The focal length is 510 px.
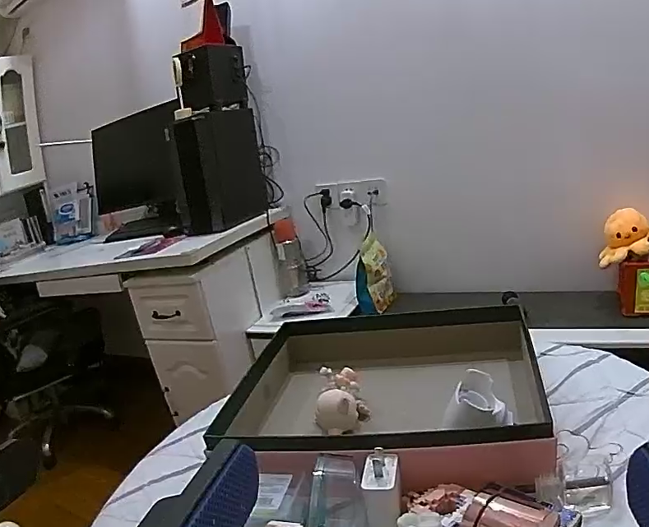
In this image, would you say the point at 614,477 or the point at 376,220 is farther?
the point at 376,220

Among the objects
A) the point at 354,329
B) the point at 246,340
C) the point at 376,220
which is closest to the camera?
the point at 354,329

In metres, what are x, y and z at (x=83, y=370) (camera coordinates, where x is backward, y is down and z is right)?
(-1.883, 0.399, -1.006)

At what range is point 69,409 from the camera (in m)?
1.931

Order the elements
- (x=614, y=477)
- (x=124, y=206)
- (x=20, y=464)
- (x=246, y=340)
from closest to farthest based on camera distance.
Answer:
1. (x=20, y=464)
2. (x=614, y=477)
3. (x=246, y=340)
4. (x=124, y=206)

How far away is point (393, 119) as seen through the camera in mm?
1533

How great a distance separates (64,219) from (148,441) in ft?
3.893

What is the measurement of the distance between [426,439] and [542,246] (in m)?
1.264

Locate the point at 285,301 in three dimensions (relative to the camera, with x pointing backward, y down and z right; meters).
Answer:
(-1.661, 0.121, -0.130)

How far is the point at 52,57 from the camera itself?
7.028 feet

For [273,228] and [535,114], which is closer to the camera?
[535,114]

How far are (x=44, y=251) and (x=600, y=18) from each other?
93.27 inches

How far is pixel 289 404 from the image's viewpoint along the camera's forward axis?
0.517 metres

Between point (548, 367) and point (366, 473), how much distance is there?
10.30 inches

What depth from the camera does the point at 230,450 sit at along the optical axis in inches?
4.15

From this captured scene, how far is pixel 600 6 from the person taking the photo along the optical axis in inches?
46.13

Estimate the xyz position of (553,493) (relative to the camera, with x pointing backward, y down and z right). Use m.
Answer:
(-0.301, 0.161, 0.155)

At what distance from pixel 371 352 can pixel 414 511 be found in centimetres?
26.9

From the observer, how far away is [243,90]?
1.601 m

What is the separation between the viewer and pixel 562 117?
1315 mm

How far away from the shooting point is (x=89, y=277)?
1538mm

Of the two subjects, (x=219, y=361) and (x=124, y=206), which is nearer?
(x=219, y=361)

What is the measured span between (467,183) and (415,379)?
3.603 feet
